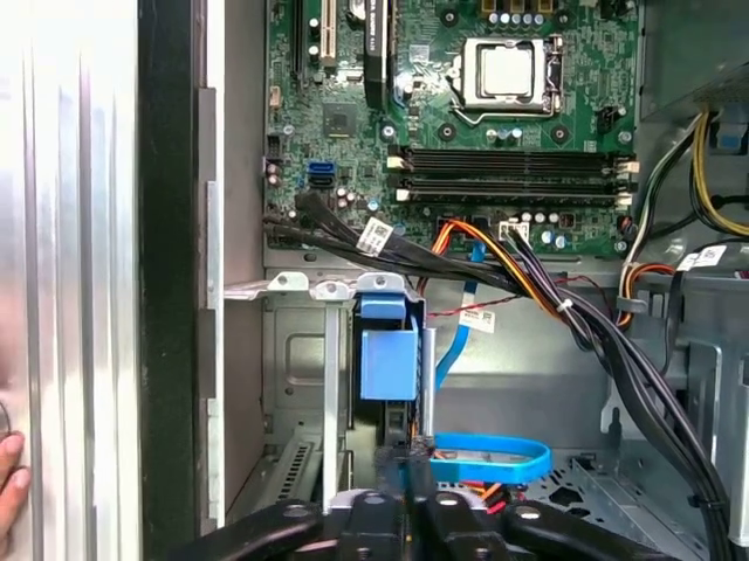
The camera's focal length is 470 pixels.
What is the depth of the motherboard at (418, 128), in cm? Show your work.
True size: about 24.2 cm
Endpoints: (267, 128), (633, 128)
Size in pixels = 633 - 267 = 366 px
Distance from the camera = focal length * true size / size in pixels = 470 * 24.2 / 366 = 31.1 cm
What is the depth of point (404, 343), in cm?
17.1
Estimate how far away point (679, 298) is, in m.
0.24
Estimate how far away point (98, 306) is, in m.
0.33
